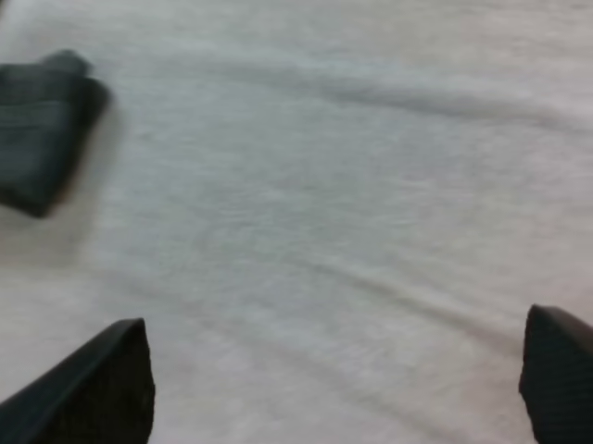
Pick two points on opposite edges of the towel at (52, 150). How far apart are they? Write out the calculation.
Actual size ~ 14.4 cm
Edge pixels: (52, 55), (52, 204)
Apparent size = 204 - 55 = 149 px
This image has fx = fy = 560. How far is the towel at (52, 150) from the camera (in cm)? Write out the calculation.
Distance from the camera = focal length * actual size / apparent size = 560 * 14.4 / 149 = 54.1 cm
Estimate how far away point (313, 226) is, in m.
0.454
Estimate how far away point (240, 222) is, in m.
0.477
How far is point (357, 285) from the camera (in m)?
0.426
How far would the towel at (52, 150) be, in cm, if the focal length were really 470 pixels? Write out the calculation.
Distance from the camera = focal length * actual size / apparent size = 470 * 14.4 / 149 = 45.4 cm
